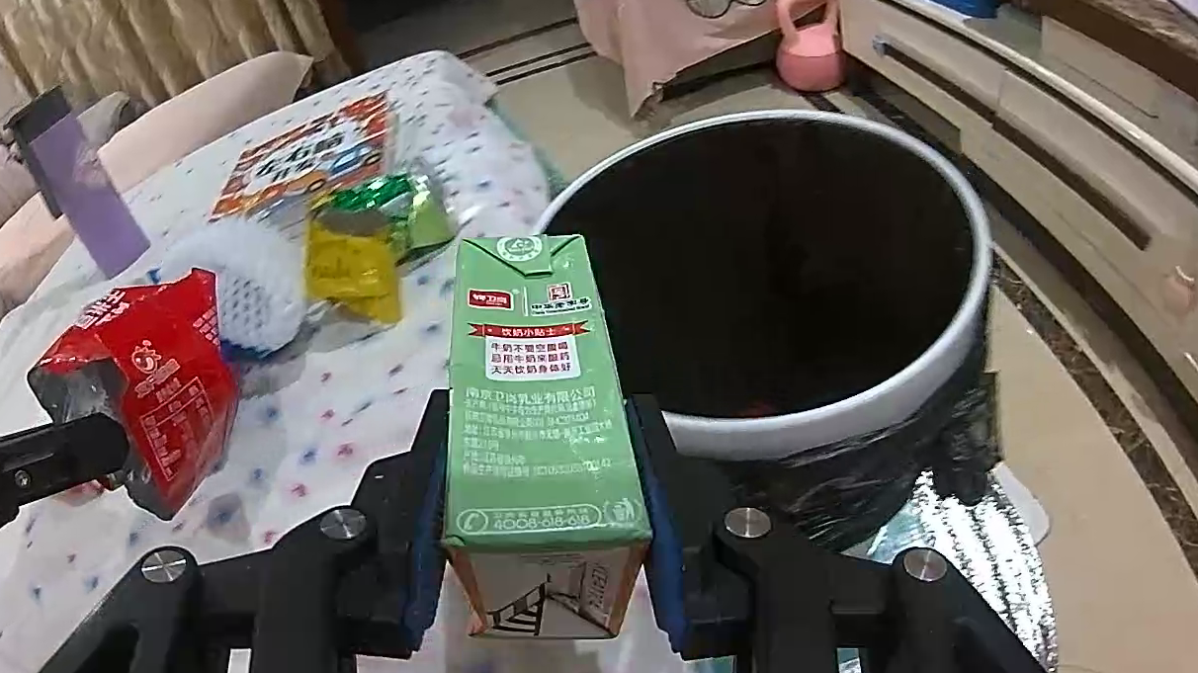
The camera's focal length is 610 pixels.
In this photo, of the round bin and the green drink carton, the more distant one is the round bin.
A straight line from the round bin at pixel (797, 271) to the green drink carton at pixel (544, 521) would be 11.2 inches long.
The green drink carton is approximately 1.2 inches in width.
